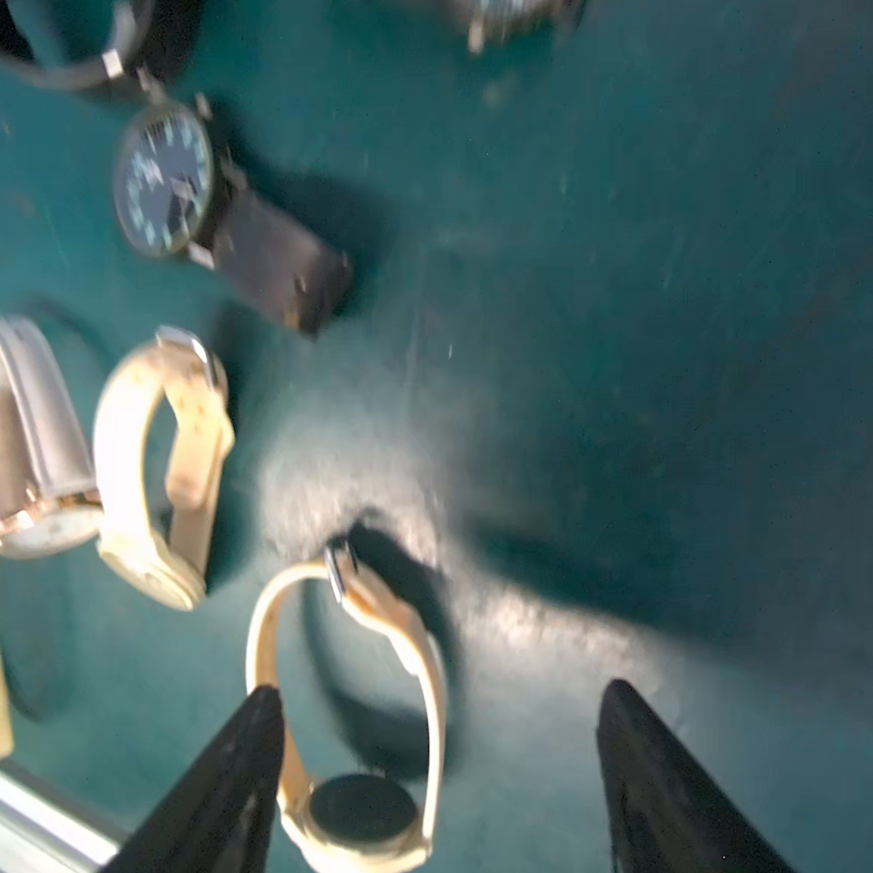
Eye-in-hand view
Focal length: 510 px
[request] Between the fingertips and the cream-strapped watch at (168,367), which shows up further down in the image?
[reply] the fingertips
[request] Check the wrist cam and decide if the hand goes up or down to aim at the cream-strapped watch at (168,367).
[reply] up
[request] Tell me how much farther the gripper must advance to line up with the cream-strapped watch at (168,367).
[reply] about 0.065 m
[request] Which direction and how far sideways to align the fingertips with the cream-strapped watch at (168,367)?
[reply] left by 0.069 m
